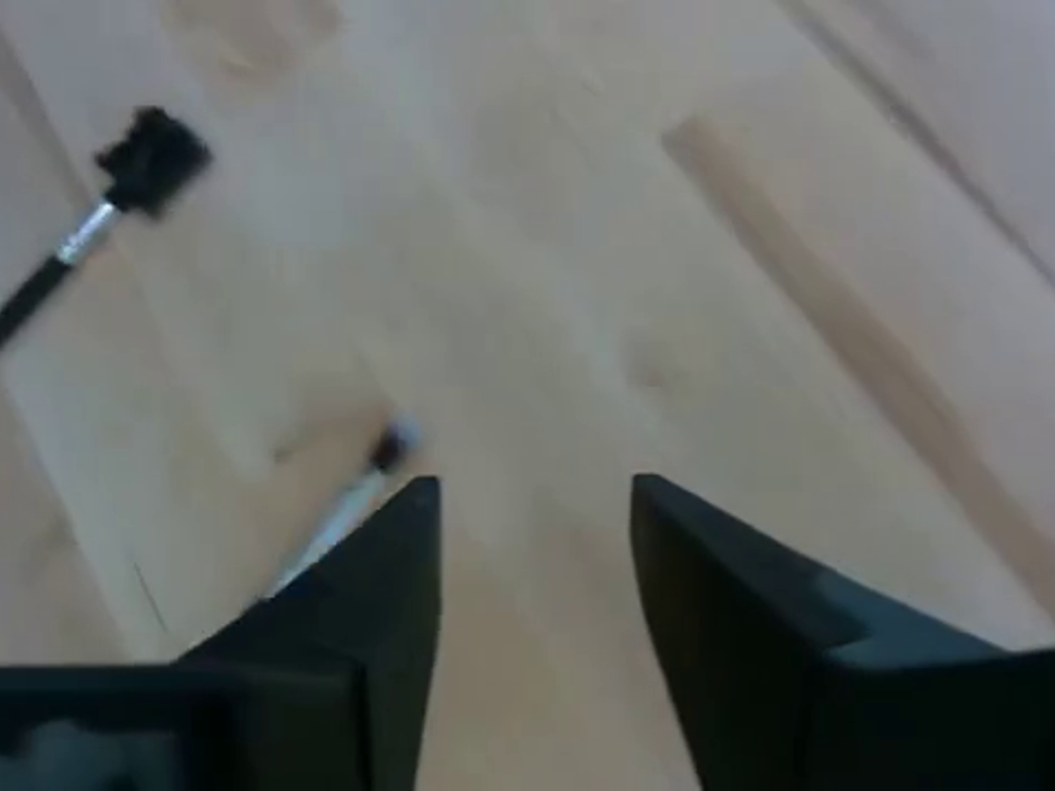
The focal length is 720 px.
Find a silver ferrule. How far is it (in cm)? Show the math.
Position in the image: (82, 240)
Edges: (63, 259), (115, 207)
Size in pixels = √((115 - 63)² + (259 - 207)²) = 74 px
True size ≈ 2.1 cm
Distance from the camera = focal length × true size / size in pixels = 720 × 2.1 / 74 = 20.4 cm
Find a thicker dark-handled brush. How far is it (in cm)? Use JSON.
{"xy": [150, 163], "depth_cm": 19.2}
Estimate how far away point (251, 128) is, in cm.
19.2
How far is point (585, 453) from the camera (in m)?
0.159
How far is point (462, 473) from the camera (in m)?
0.164
